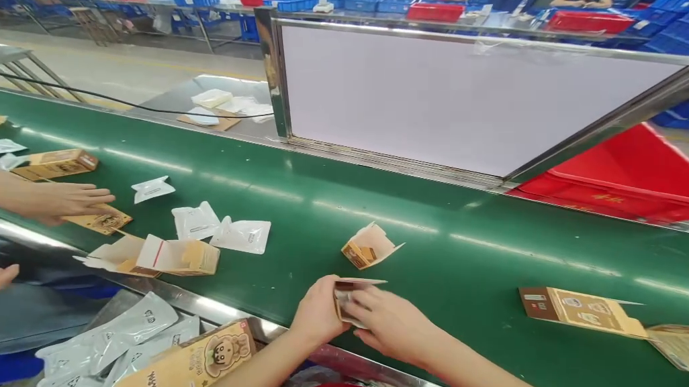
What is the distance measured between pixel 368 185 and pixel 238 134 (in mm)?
604

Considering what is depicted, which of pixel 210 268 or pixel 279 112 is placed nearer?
pixel 210 268

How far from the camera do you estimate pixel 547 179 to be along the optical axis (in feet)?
2.40

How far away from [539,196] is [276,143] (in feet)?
3.13

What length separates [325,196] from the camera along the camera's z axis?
0.96 m

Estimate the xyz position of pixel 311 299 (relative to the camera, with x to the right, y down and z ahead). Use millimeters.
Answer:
(-54, 226, 352)

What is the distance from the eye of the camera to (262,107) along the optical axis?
3.097 ft

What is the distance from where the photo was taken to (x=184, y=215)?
0.53m

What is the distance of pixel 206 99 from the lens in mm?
933

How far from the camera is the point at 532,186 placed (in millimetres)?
773

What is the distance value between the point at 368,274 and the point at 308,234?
0.632 ft

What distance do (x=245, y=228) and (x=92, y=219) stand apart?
36.1cm

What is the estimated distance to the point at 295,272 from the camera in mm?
503

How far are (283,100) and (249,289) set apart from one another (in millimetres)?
679

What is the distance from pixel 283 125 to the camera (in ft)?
2.29

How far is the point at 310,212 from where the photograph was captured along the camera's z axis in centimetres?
61.3

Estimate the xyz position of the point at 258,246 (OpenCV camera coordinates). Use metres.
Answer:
(-0.217, 0.178, 0.518)

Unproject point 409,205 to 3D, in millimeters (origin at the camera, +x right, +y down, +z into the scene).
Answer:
(273, 64, 972)

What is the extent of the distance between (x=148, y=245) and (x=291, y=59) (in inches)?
27.60
